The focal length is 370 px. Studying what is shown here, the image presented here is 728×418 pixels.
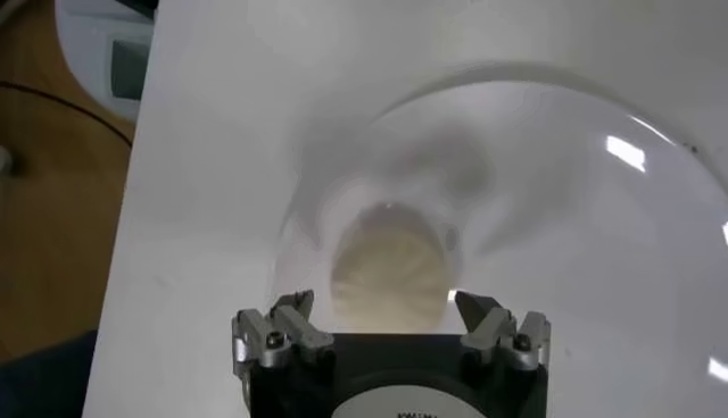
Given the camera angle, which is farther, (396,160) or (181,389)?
(181,389)

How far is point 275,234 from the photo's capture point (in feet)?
0.931

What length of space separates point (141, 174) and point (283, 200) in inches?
4.67

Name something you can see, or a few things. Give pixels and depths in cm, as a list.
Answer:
- baozi [388,272]: 26.3 cm
- plate [637,228]: 25.0 cm

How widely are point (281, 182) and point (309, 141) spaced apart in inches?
1.49

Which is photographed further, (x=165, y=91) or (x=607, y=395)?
(x=165, y=91)

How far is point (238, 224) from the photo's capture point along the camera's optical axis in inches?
11.29

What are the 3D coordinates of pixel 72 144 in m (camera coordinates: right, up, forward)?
(-0.885, 0.197, 1.103)

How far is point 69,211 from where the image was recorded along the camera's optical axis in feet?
3.637

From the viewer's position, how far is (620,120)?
233mm

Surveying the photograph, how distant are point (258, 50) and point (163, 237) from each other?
16.4 cm

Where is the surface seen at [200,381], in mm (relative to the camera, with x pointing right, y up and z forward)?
(-132, -134, 291)

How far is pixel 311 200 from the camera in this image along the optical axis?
253mm

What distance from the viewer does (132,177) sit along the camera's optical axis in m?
0.295

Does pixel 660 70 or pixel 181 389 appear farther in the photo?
pixel 181 389

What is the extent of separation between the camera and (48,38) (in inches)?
42.04

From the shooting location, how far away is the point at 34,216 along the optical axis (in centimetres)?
112.0

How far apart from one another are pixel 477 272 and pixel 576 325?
78 millimetres
